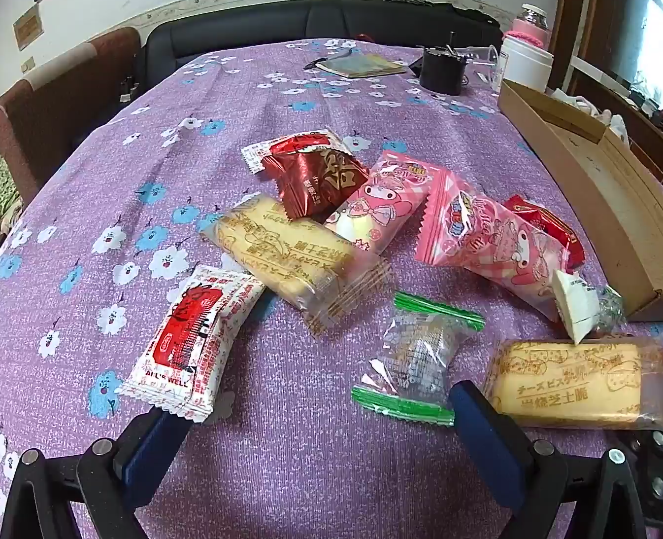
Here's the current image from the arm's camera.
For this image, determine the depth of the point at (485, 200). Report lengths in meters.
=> 0.114 meters
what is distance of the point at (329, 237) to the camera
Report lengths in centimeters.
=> 13.5 centimeters
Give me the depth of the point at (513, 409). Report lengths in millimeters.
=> 91 millimeters
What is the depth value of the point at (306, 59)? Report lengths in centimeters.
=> 40.8 centimeters
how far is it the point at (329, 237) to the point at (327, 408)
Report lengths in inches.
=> 2.9 inches
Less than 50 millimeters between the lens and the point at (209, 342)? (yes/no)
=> No
